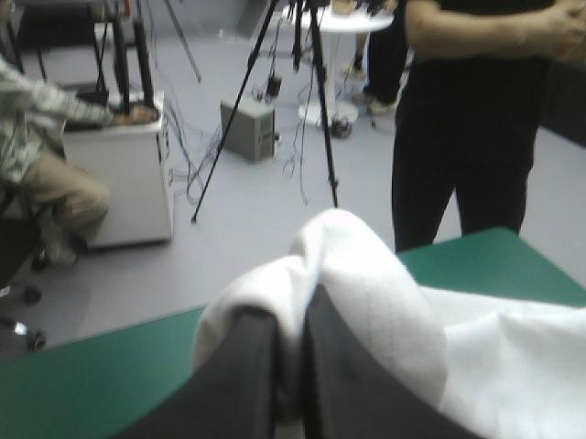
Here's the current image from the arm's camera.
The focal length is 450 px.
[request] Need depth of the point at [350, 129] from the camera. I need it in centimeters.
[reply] Maybe 320.6 centimeters.
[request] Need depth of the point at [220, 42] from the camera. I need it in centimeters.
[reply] Maybe 519.5 centimeters.
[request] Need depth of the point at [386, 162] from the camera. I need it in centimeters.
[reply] Maybe 290.6 centimeters.
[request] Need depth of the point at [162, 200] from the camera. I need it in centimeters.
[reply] Maybe 213.5 centimeters.
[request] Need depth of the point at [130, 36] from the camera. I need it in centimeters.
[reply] Maybe 218.2 centimeters.
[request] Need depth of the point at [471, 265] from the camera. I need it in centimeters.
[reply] Maybe 93.7 centimeters.
